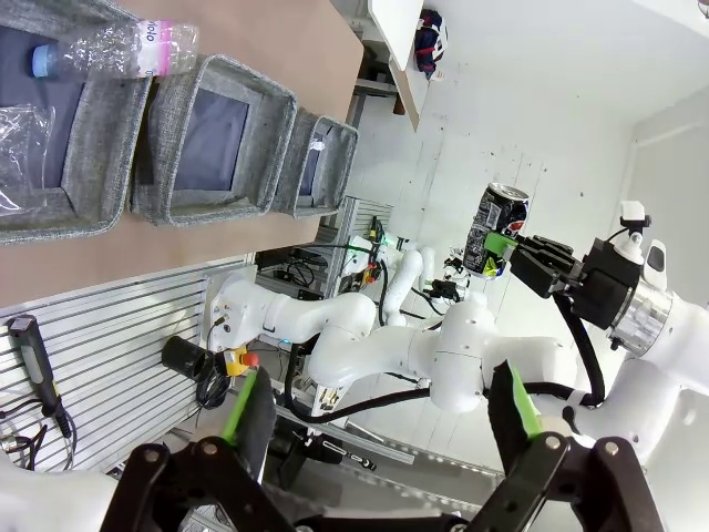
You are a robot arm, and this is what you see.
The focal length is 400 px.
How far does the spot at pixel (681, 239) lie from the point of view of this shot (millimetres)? The depth is 1896 millimetres.
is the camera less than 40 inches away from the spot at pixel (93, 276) yes
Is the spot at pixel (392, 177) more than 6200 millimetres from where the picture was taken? no
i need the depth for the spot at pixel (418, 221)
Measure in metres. Around 3.710 metres.
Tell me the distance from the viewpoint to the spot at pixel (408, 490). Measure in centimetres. I'd estimate 346.8 centimetres.
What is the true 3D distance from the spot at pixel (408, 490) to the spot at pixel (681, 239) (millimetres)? Roughly 3162 millimetres in a straight line.
